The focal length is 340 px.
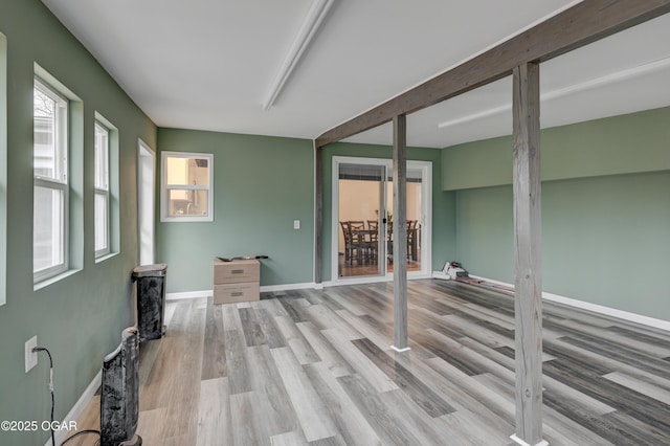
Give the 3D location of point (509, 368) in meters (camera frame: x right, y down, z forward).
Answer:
(1.48, 1.23, 2.88)

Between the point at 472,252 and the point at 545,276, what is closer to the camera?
the point at 545,276

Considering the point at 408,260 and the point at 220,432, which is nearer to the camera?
the point at 220,432

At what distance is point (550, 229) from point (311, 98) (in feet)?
13.2

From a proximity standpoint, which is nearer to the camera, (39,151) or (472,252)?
(39,151)

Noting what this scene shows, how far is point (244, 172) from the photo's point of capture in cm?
543

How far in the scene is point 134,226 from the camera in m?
3.88

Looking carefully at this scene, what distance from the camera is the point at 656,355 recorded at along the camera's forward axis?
10.4ft

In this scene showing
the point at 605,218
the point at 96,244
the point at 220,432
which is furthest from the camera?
the point at 605,218

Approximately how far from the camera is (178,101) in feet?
12.4

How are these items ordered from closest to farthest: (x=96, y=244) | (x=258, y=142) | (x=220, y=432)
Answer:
(x=220, y=432) < (x=96, y=244) < (x=258, y=142)

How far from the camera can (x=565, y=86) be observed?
3197mm

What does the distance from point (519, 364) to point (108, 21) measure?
332 cm

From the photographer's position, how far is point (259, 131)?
17.4 feet

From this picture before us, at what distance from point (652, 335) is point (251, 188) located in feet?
17.8

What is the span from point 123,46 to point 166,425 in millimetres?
2634

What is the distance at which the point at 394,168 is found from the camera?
3379 millimetres

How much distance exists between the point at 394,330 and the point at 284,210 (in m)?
2.93

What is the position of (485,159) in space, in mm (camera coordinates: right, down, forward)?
(2554, -1077, 5773)

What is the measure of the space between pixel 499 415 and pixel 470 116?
11.2ft

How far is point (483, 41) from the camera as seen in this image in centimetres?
235

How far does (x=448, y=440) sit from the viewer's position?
1989mm

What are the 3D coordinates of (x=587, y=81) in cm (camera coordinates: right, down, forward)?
(227, -128, 305)
